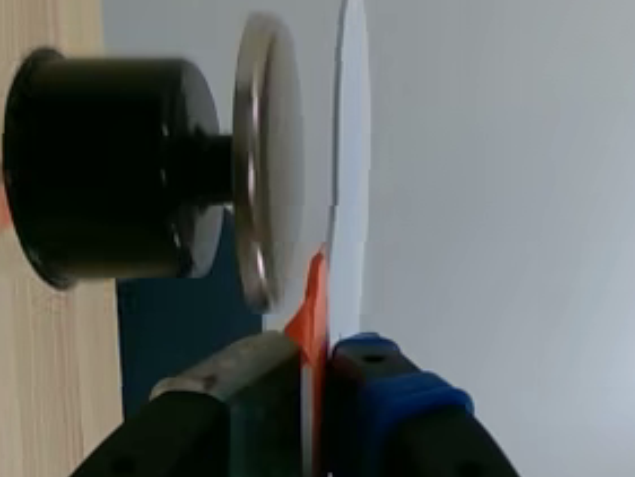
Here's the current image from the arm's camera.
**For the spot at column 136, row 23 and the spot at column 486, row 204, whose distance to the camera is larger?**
spot at column 486, row 204

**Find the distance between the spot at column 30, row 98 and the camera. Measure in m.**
0.14

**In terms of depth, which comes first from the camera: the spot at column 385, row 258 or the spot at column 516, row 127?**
spot at column 516, row 127

